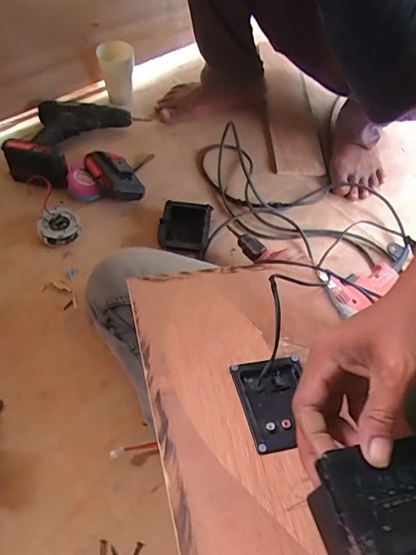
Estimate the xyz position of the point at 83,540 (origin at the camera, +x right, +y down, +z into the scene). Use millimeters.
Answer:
(-142, 301, 500)

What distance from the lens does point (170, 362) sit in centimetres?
44.5

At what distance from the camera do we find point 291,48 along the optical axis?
3.103 feet

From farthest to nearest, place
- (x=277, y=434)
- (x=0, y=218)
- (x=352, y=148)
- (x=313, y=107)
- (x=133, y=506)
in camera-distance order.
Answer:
(x=313, y=107) → (x=352, y=148) → (x=0, y=218) → (x=133, y=506) → (x=277, y=434)

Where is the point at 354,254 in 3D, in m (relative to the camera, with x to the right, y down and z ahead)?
(0.264, -0.042, 0.787)

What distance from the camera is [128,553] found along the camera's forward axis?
19.54 inches

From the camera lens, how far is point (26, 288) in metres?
0.68

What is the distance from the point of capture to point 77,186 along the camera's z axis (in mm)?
748

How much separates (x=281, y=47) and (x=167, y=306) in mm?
703

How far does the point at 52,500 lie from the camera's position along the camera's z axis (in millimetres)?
522

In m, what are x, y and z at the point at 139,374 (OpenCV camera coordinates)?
(-0.085, 0.120, 0.542)

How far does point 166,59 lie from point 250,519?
91.3 cm

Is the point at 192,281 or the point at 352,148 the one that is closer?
the point at 192,281

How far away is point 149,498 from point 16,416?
20.2 centimetres

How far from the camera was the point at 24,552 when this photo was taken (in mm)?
485

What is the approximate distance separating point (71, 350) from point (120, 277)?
160 mm

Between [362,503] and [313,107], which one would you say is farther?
[313,107]

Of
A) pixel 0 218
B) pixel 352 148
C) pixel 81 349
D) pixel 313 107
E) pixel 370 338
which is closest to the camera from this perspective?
pixel 370 338

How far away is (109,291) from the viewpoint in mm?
539

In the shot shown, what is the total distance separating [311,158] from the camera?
0.88 m

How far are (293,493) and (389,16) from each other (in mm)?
428

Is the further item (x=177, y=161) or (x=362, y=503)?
(x=177, y=161)

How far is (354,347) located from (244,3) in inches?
26.97
